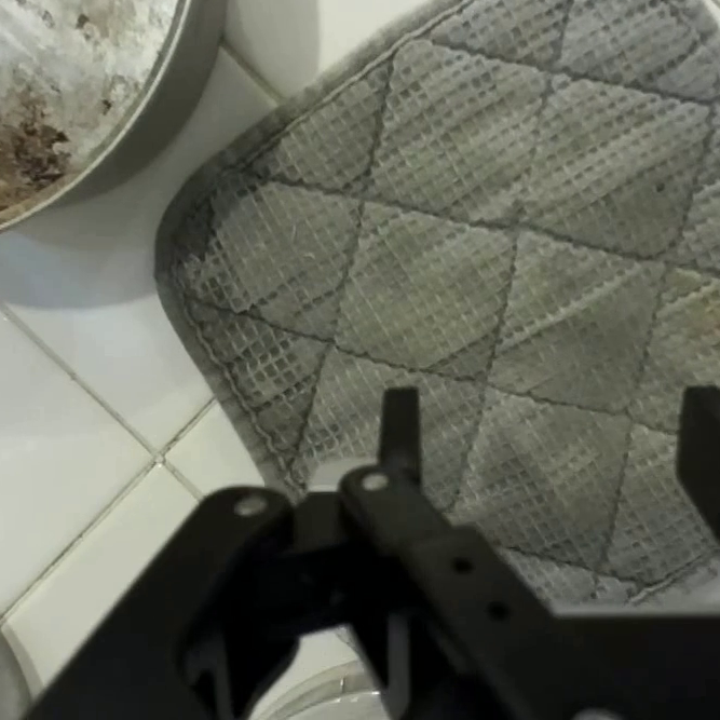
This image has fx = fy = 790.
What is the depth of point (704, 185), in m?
0.240
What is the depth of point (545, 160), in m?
0.241
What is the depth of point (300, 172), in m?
0.248
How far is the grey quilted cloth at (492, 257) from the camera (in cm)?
24.9
